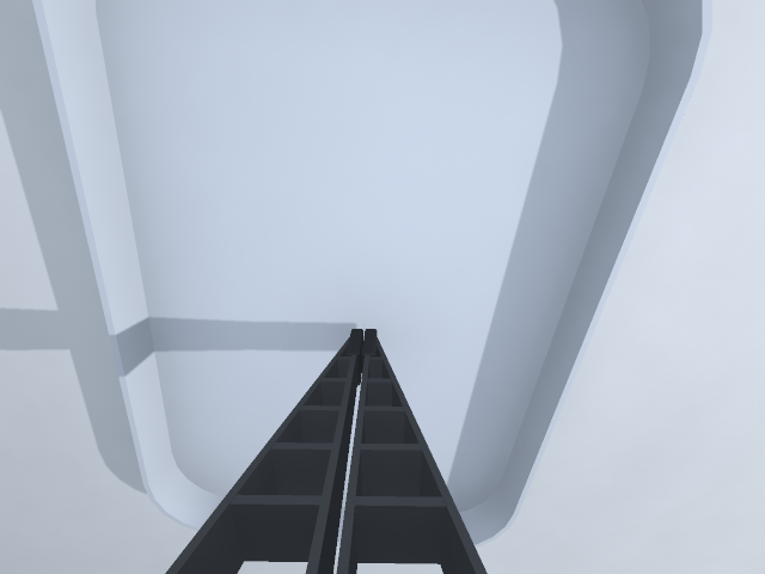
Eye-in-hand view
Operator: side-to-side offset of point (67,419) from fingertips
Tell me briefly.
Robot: My estimate is 16.7 centimeters left.
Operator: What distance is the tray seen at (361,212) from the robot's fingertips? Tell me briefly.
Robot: About 6.0 centimeters straight-line.
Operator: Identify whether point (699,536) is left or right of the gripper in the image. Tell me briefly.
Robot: right
